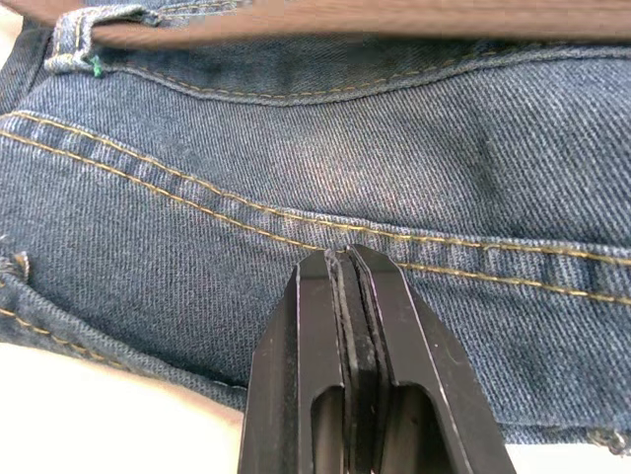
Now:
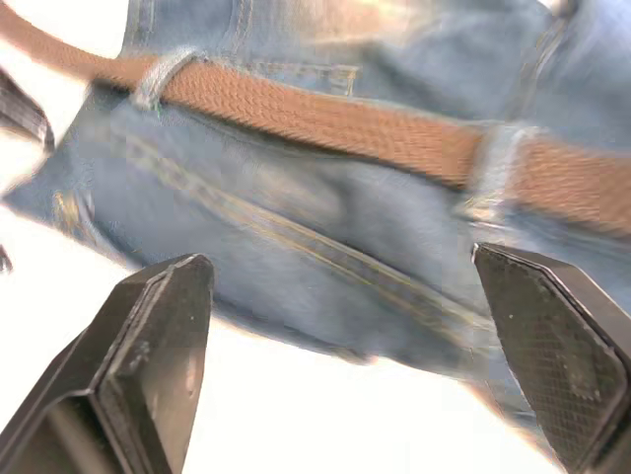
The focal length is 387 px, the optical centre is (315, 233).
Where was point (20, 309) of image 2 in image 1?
out of view
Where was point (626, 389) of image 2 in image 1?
on the gripper
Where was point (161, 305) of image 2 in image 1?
on the gripper
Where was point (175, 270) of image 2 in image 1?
on the gripper
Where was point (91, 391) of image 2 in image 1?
on the gripper
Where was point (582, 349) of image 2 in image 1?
on the gripper
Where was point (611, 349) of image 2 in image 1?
on the gripper
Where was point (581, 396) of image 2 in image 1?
on the gripper
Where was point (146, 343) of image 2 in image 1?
on the gripper
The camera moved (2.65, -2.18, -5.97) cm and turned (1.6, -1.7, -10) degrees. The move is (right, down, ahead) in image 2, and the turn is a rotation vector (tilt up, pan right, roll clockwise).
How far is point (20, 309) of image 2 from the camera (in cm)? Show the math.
Match in image 1: out of view, so can't triangulate
Estimated depth ≈ 17.9 cm
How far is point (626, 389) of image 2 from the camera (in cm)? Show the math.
Match in image 1: it moves with the camera, so can't triangulate
Estimated depth ≈ 5.2 cm
